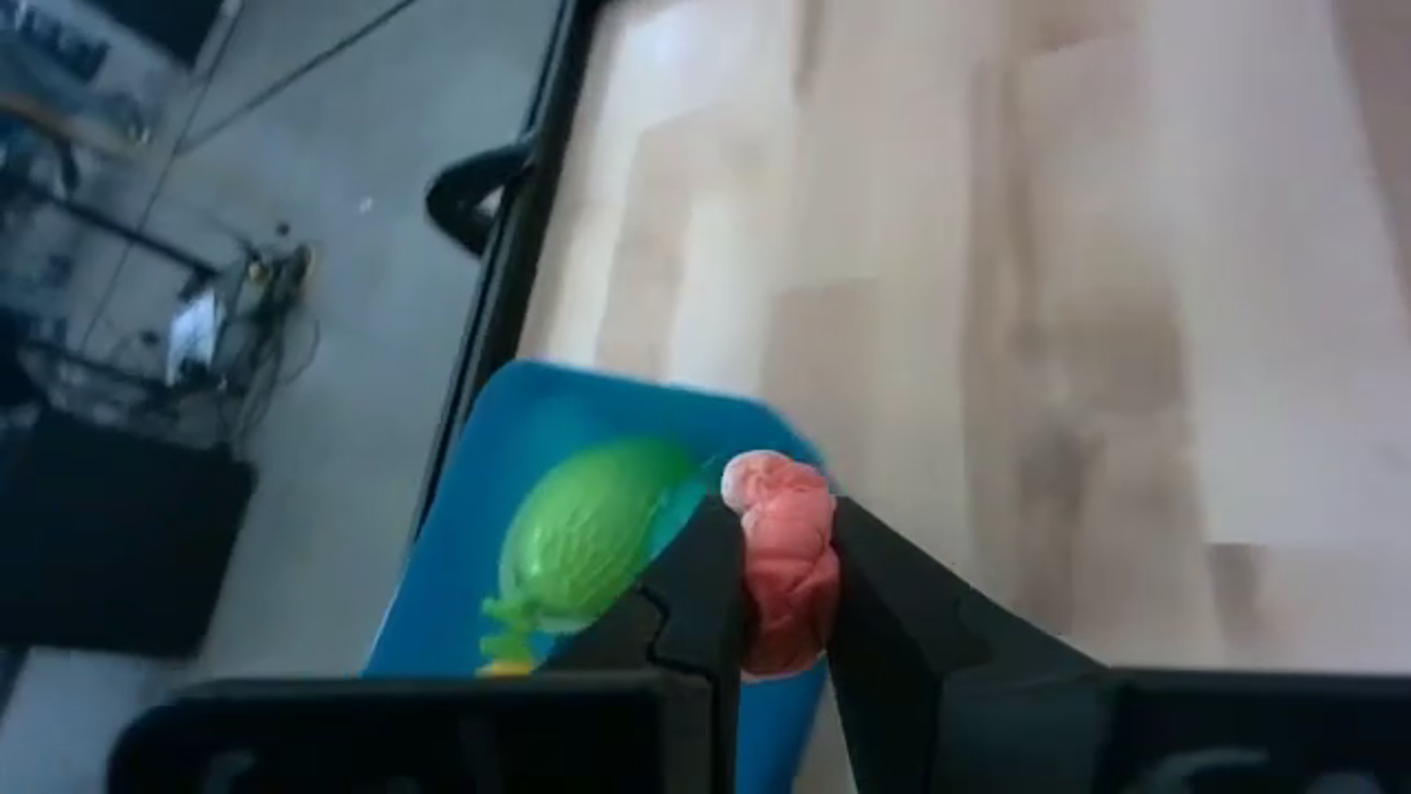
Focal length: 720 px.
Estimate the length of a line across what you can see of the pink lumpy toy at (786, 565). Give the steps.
Physical size ≈ 3.1 cm
Edges: (774, 453), (798, 672)
Apparent size = √((798 - 774)² + (672 - 453)²) = 220 px
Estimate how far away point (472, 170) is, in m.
0.376
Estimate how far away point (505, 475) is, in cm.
24.6
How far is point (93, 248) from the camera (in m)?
3.457
